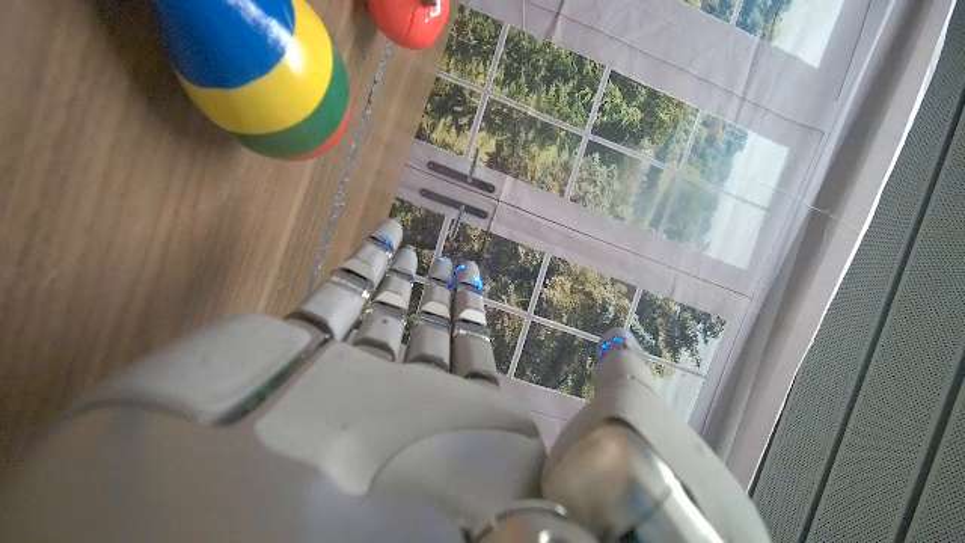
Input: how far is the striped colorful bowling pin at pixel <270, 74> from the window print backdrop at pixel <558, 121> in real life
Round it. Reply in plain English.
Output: Looks like 58 cm.
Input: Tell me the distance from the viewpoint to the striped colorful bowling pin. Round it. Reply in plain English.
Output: I'd say 11 cm.
